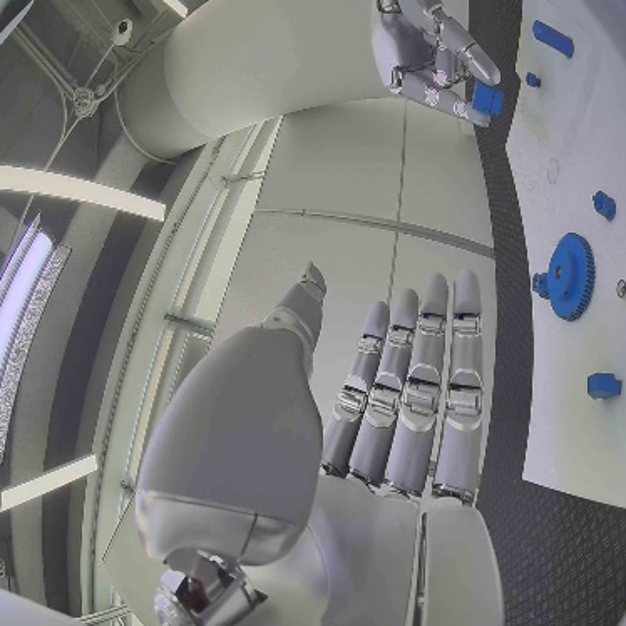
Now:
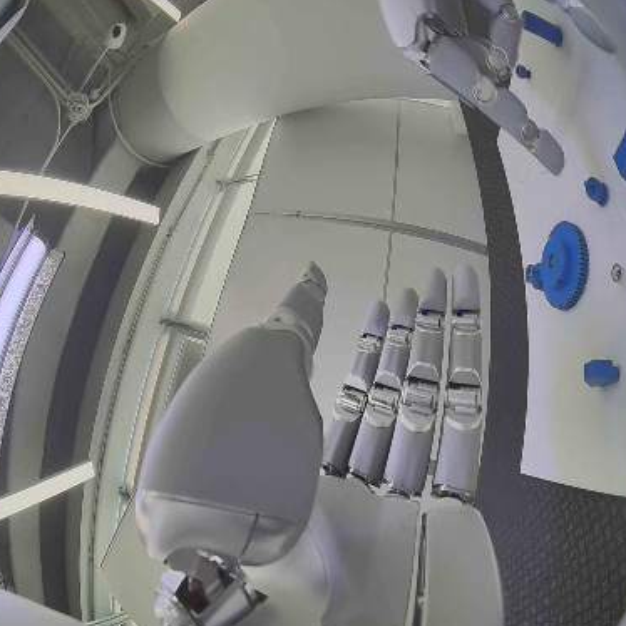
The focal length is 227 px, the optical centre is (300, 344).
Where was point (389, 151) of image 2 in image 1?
[395, 151]
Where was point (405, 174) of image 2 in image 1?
[411, 175]
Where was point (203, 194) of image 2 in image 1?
[208, 191]
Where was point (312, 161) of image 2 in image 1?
[318, 160]
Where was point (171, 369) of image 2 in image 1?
[175, 364]
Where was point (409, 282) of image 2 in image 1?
[410, 283]
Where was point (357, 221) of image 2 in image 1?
[362, 221]
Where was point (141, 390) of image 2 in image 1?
[145, 386]
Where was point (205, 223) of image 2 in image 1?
[210, 220]
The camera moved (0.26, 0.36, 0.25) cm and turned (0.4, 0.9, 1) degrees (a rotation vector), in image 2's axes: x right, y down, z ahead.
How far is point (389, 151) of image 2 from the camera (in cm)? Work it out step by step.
Same point in image 1: (395, 151)
Lens distortion: too large to triangulate
Estimated depth ~ 108.4 cm
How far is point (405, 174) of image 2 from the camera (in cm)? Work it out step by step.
Same point in image 1: (411, 175)
Lens distortion: too large to triangulate
Estimated depth ~ 103.2 cm
